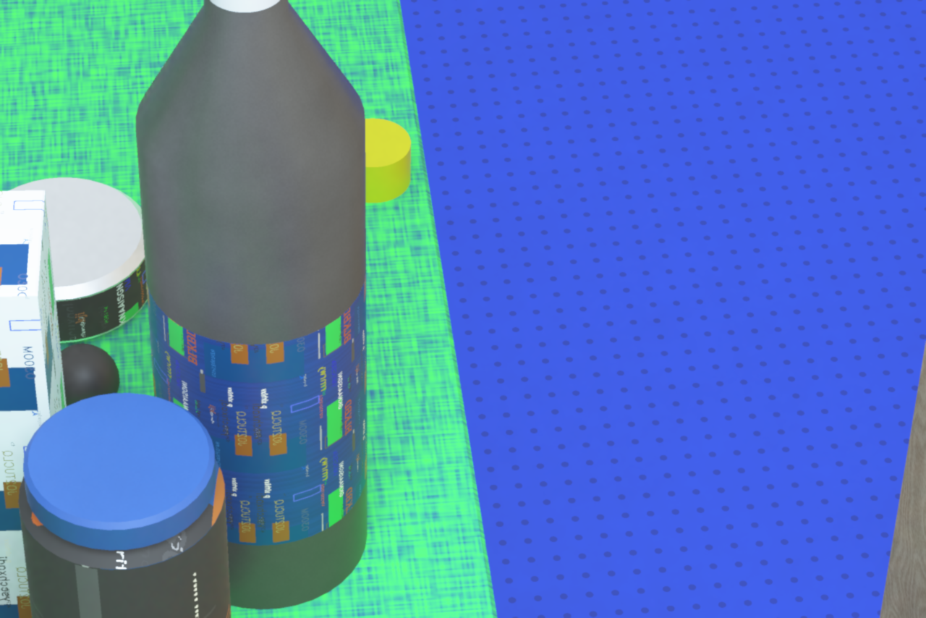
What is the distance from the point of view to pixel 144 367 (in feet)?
4.62

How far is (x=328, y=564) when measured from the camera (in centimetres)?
129.8

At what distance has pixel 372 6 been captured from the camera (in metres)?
1.61

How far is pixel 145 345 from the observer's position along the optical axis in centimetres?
141.9

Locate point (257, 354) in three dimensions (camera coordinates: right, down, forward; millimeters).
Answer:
(-80, 18, 1200)

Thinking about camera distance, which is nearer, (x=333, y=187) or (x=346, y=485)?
(x=333, y=187)

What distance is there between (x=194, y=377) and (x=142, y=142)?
0.351ft

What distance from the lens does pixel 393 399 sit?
4.581 feet

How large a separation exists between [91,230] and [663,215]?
153.9 cm

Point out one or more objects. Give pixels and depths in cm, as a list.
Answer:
- jar [124,513]: 113.4 cm

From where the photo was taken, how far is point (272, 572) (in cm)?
128.7

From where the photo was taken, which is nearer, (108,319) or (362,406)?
(362,406)

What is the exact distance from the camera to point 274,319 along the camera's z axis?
118.9 cm

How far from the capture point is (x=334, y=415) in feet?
4.08

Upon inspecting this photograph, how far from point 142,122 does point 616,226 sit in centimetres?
176.1

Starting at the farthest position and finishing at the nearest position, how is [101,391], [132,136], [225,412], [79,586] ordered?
[132,136]
[101,391]
[225,412]
[79,586]

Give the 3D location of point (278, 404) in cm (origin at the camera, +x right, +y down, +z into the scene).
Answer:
(-7.3, 3.8, 122.0)

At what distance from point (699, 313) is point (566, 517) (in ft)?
0.95
